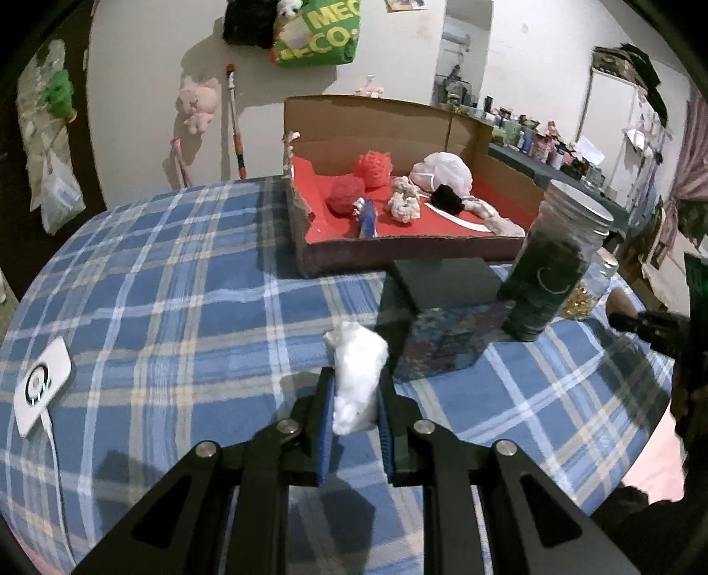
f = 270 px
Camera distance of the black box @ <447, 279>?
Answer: 14.0 cm
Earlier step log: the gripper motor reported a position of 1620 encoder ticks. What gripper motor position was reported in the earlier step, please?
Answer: 1620 encoder ticks.
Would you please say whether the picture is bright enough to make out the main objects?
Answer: Yes, the scene is lit well enough to make out the main objects, though some edges are dark.
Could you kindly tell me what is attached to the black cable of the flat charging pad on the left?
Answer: The cable on that pad is actually white, and its far end runs out of view.
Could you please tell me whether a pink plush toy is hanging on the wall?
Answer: Yes, a pink plush toy is hanging on the wall.
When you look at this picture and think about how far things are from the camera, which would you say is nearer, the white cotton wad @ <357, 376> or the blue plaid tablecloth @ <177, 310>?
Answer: The white cotton wad
